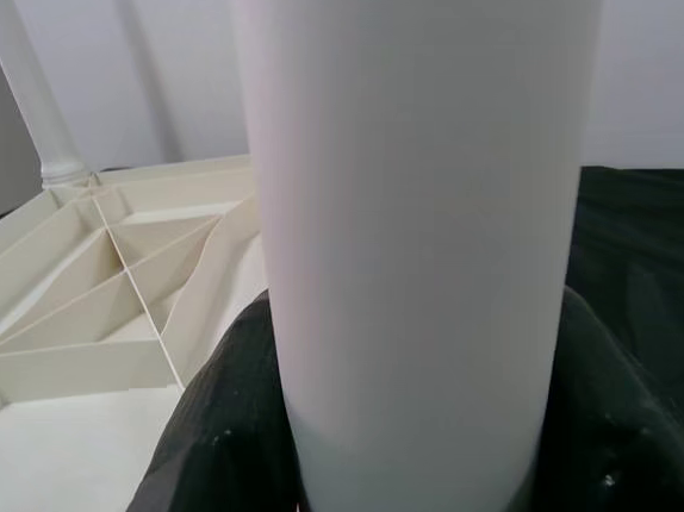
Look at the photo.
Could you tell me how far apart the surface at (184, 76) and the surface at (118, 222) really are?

About 22.1 cm apart.

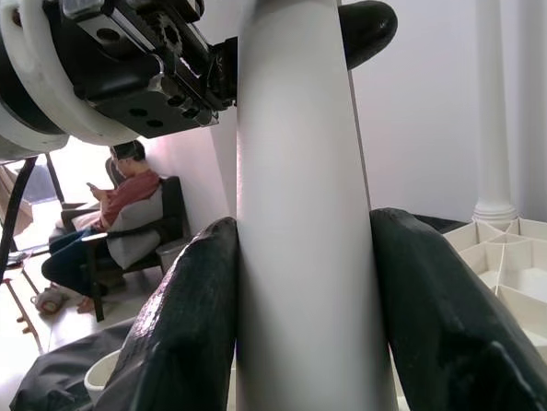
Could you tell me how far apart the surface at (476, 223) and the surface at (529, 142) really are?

About 14.5 cm apart.

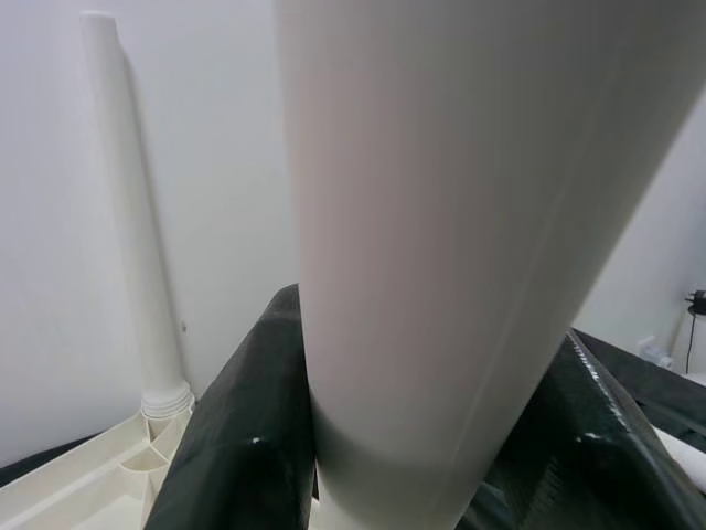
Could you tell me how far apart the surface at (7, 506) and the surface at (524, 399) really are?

About 44.7 cm apart.

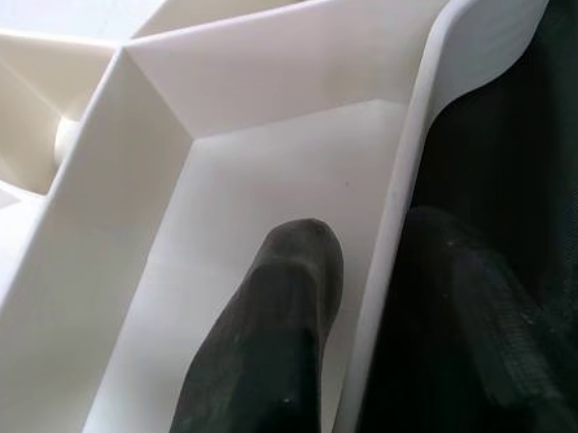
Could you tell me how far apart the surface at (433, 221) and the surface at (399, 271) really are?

About 0.9 cm apart.

